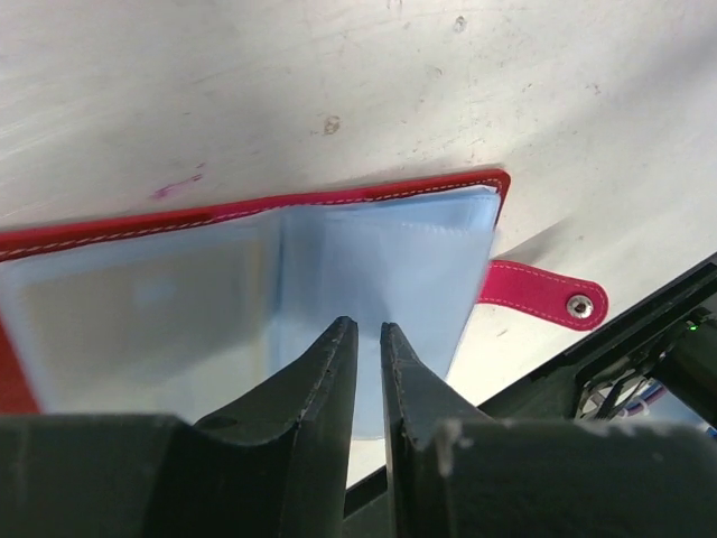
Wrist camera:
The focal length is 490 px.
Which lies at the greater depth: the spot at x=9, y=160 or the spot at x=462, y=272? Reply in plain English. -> The spot at x=462, y=272 is deeper.
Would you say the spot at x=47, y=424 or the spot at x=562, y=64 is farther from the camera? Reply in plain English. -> The spot at x=562, y=64 is the more distant one.
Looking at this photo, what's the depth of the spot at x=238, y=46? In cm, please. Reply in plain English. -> 10.5 cm or so.
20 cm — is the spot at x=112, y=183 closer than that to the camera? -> yes
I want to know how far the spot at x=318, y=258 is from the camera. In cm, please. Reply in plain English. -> Somewhere near 14.5 cm.
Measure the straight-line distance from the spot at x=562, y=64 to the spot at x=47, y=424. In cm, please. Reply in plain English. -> About 16.6 cm, straight-line.
